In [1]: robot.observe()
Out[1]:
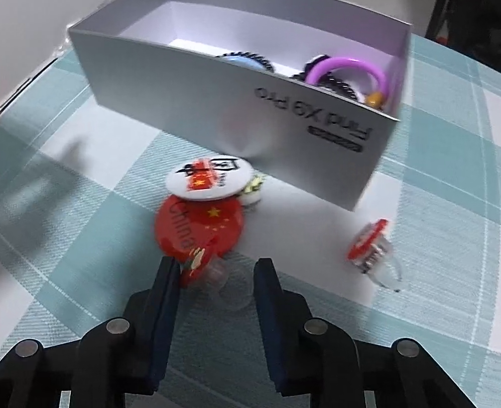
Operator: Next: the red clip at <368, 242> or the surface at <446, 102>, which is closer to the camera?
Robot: The red clip at <368, 242>
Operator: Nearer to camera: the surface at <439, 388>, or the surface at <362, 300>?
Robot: The surface at <439, 388>
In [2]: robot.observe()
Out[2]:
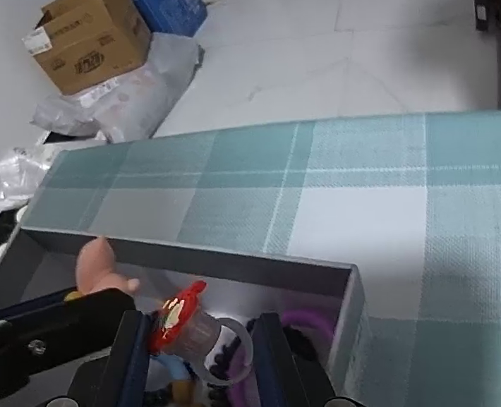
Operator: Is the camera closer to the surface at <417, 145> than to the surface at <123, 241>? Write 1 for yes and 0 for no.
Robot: 0
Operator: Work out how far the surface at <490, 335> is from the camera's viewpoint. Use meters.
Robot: About 0.159 m
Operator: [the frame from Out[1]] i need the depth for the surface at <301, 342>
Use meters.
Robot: About 0.076 m
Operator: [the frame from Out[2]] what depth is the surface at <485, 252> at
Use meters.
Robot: About 0.182 m
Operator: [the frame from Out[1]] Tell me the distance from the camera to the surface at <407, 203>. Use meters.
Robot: About 0.152 m
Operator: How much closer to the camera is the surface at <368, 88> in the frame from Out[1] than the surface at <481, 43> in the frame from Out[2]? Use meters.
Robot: 0.679 m
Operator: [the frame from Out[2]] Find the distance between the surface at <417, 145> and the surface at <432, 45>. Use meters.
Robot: About 0.831 m
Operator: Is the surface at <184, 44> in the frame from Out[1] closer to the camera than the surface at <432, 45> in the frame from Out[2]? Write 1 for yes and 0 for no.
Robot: 1
